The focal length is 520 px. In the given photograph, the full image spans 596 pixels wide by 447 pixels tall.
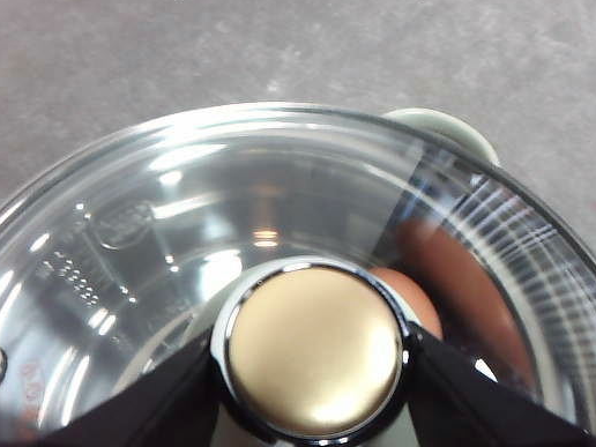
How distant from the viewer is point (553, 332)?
19.6 cm

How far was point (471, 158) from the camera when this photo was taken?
0.730ft

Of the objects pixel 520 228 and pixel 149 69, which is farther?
pixel 149 69

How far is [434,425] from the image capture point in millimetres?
101

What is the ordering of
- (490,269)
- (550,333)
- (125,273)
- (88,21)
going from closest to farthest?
(550,333), (490,269), (125,273), (88,21)

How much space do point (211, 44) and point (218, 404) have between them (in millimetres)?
400

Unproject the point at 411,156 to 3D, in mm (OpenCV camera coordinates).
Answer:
(51, -30, 236)

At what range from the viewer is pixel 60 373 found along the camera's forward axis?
225 mm

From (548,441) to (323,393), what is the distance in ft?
0.14

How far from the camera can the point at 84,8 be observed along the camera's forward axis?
481mm

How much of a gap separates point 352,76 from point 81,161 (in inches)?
10.97

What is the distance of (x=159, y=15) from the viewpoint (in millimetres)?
480

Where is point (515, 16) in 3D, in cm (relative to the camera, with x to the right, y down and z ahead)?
(20.5, -19.5, 49.6)

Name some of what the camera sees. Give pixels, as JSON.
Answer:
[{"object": "egg", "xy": [414, 304]}]

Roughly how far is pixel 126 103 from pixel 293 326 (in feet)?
1.19

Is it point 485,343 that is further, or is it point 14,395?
point 485,343

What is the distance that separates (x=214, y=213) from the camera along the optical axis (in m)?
0.26

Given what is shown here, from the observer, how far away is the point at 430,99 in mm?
437
